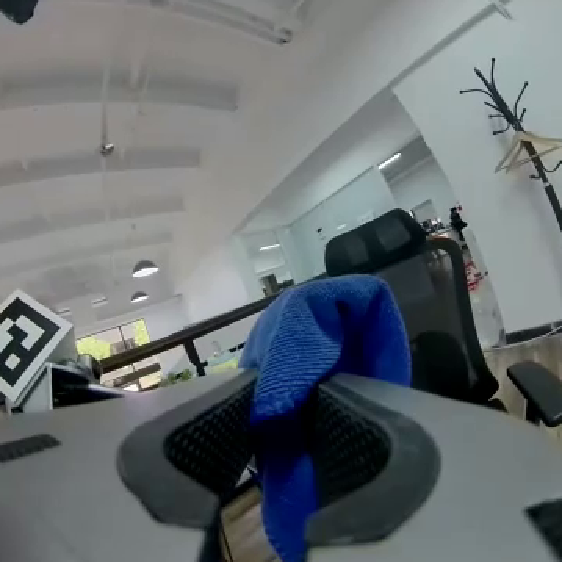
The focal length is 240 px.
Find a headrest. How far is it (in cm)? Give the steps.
Location: (392, 238)
Endpoints: (325, 270), (417, 225)
Apparent size = √((417 - 325)² + (270 - 225)²) = 102 px
Real size ≈ 34.9 cm
Depth = focal length · real size / apparent size = 240 · 34.9 / 102 = 82.1 cm
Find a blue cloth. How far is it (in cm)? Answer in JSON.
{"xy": [312, 346], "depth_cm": 9.5}
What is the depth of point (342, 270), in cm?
83.7
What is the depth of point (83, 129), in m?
2.290
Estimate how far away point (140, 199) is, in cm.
405.5
